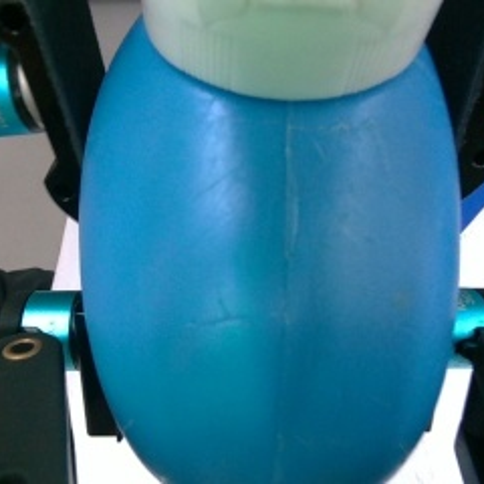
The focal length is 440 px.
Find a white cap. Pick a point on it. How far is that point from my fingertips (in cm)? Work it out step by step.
Where the fingertips would meet: pixel (231, 267), depth: about 11.2 cm
White cap: pixel (277, 49), depth: about 3.9 cm
Ahead = object depth - fingertip depth = 3.9 - 11.2 = -7.3 cm
Right of the fingertips: about -0.2 cm
Down from the fingertips: about -2.4 cm
Distance = sqrt(ahead^2 + right^2 + down^2) = sqrt((-7.3)^2 + (-0.2)^2 + (-2.4)^2) = 7.7 cm
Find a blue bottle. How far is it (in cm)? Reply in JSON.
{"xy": [271, 210], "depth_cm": 4.4}
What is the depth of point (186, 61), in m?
0.04
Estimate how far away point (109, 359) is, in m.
0.05
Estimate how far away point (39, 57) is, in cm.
6.3
